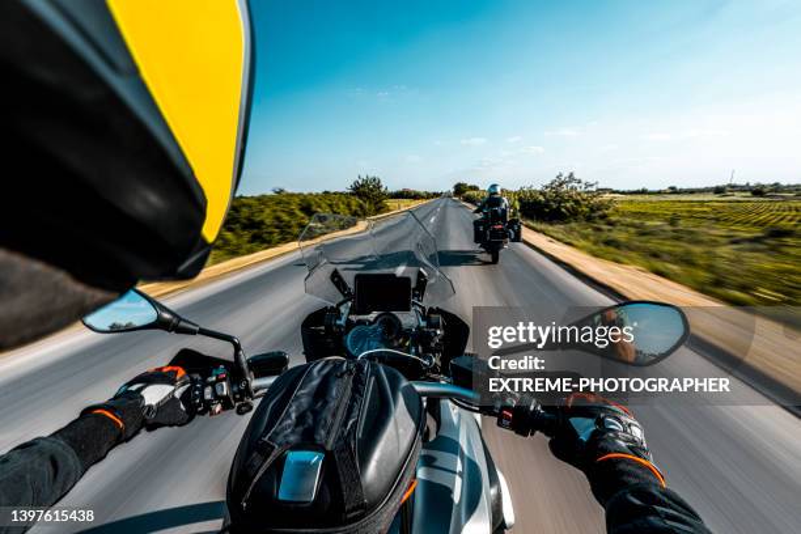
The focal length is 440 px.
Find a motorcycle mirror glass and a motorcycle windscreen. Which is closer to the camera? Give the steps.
Motorcycle mirror glass: pixel (638, 331), depth: about 70.3 cm
Motorcycle windscreen: pixel (369, 254), depth: about 109.6 cm
Depths: 70.3 < 109.6
Answer: motorcycle mirror glass
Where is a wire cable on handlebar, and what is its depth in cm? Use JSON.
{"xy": [395, 352], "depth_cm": 76.1}
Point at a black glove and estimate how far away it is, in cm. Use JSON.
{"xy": [149, 402], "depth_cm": 63.9}
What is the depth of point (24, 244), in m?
0.283
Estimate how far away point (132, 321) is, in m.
0.687
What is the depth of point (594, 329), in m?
0.694
